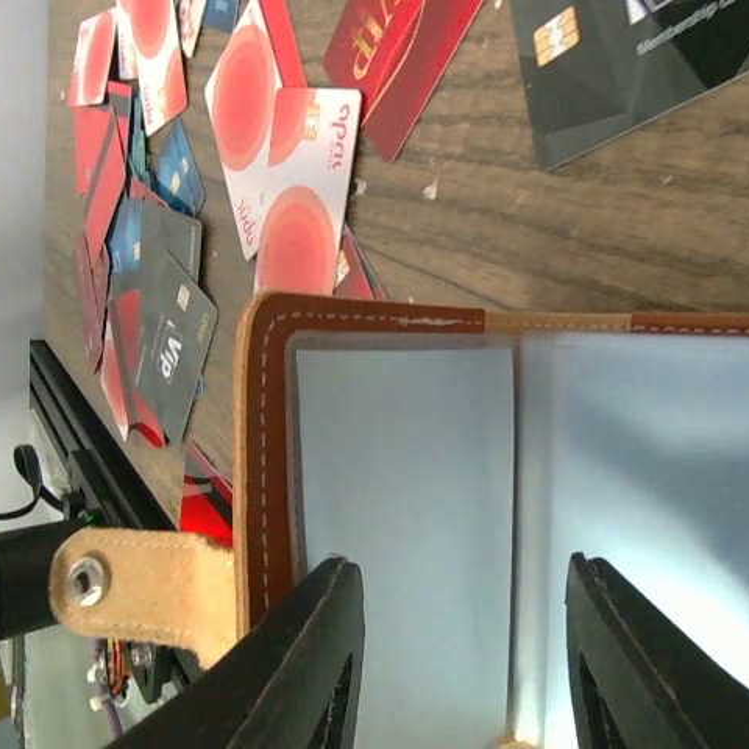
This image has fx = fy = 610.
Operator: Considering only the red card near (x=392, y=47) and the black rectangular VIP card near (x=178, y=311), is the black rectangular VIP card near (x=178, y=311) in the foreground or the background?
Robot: The background
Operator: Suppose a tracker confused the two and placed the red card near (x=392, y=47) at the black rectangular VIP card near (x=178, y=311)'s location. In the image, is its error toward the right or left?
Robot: Left
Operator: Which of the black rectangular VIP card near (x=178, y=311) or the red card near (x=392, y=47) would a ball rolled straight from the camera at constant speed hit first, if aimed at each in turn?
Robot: The red card
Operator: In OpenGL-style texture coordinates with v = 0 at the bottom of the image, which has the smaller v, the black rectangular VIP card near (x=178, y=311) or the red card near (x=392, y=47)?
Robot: The black rectangular VIP card
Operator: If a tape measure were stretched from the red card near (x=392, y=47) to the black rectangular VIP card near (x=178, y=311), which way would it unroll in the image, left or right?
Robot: Left
